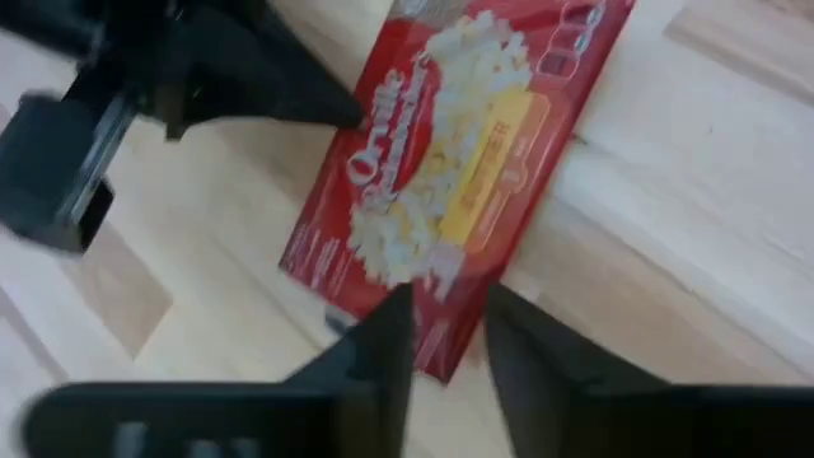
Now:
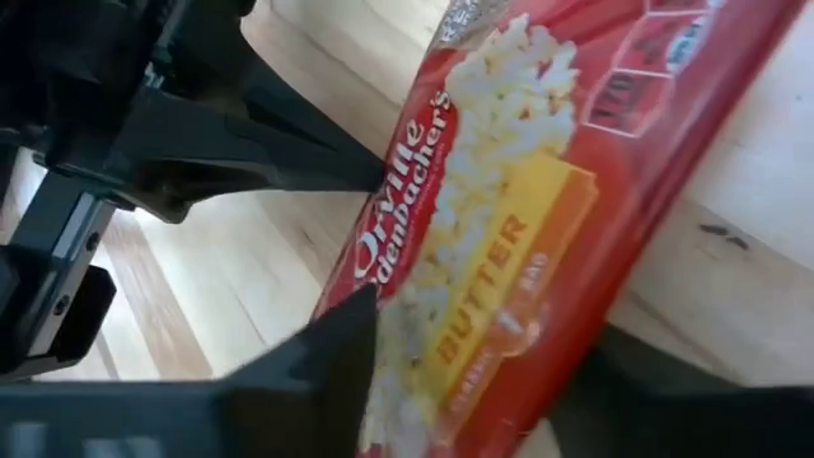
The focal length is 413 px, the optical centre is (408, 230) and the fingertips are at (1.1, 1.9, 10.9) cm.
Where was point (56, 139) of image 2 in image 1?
[107, 35]
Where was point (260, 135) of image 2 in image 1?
[283, 63]
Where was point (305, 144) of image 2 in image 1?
[315, 77]
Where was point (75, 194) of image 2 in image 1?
[108, 95]
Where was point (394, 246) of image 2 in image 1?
[397, 155]
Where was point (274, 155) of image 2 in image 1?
[289, 82]
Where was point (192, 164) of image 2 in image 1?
[221, 80]
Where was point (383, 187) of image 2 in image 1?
[366, 121]
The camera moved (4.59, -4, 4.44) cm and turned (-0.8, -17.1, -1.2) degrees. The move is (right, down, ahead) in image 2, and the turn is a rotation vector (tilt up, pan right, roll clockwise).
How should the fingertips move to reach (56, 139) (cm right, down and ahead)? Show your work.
Match in image 1: (107, 35)
Lens distortion: small
With the camera's turn undone = (107, 35) rotated by (0.8, 17.1, 1.2) degrees = (268, 53)
Parallax in x = 268 - 56 = 212 px
Pixels from centre = 268 - 408 = -140 px
Depth = (focal length * move right - pixels from centre * move ahead) / parallax = (413 * 4.59 - (-140) * 4.44) / 212 = (1895.67 - (-621.6)) / 212 = 2517.27 / 212 = 11.9 cm
Right of the camera ~ -10.3 cm
Down from the camera ~ -2.7 cm
From the fingertips = (right, down, depth) - fingertips = (-10.3, -2.7, 11.9) - (1.1, 1.9, 10.9) = (-11.4, -4.6, 1.0) cm
If I closed now, would that point be between the fingertips? no
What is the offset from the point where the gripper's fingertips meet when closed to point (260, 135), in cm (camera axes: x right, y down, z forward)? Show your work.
Match in image 1: (283, 63)
Lens distortion: small
With the camera's turn undone = (283, 63) rotated by (0.8, 17.1, 1.2) degrees = (413, 62)
Parallax in x = 413 - 260 = 153 px
Pixels from centre = 413 - 408 = 5 px
Depth = (focal length * move right - pixels from centre * move ahead) / parallax = (413 * 4.59 - 5 * 4.44) / 153 = (1895.67 - 22.2) / 153 = 1873.47 / 153 = 12.2 cm
Right of the camera = (x - centre x) * depth / focal length = (260 - 408) * 12.2 / 413 = -4.4 cm
Down from the camera = (y - centre y) * depth / focal length = (135 - 230) * 12.2 / 413 = -2.8 cm
From the fingertips = (right, down, depth) - fingertips = (-4.4, -2.8, 12.2) - (1.1, 1.9, 10.9) = (-5.5, -4.7, 1.3) cm
If I closed now, would that point be between the fingertips? no
